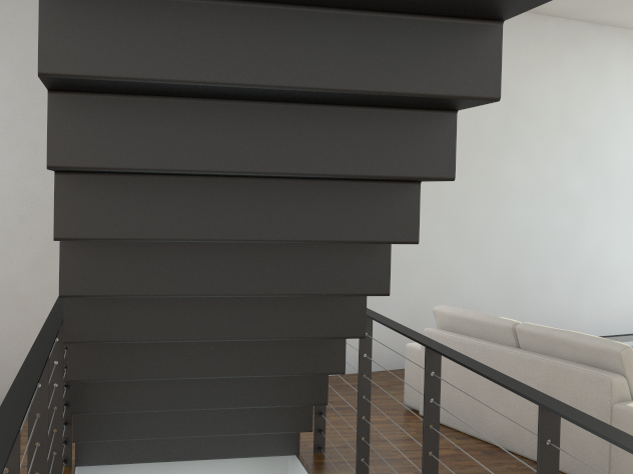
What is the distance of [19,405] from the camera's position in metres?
1.71

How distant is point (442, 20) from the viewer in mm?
1806

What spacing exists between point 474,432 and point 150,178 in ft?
8.14

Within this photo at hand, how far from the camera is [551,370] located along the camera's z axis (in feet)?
12.0

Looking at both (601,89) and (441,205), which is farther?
(601,89)

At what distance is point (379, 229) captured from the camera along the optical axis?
7.59 ft

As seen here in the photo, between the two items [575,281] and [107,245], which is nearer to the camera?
[107,245]

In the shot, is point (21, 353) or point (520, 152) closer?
point (21, 353)

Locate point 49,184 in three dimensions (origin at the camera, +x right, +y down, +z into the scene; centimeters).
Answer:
(-137, -27, 460)

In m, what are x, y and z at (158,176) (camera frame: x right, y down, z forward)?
(-0.39, -0.15, 2.18)

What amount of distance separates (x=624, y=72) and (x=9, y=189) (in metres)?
4.46

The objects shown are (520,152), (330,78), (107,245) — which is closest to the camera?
(330,78)

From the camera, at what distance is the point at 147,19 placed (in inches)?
66.1

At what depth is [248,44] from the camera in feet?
5.66

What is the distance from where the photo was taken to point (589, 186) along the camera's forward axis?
6428 mm

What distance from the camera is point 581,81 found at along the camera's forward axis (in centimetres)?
633

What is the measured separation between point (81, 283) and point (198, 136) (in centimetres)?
67

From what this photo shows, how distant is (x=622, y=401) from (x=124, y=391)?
73.7 inches

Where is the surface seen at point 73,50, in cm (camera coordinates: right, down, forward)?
(-45, -35, 165)

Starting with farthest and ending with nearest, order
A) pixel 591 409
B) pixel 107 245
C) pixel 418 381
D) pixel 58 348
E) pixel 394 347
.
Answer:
pixel 394 347, pixel 418 381, pixel 591 409, pixel 58 348, pixel 107 245

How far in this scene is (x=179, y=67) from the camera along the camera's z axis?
1.70 metres

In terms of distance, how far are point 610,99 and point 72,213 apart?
5.23 meters

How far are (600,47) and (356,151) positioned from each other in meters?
4.95
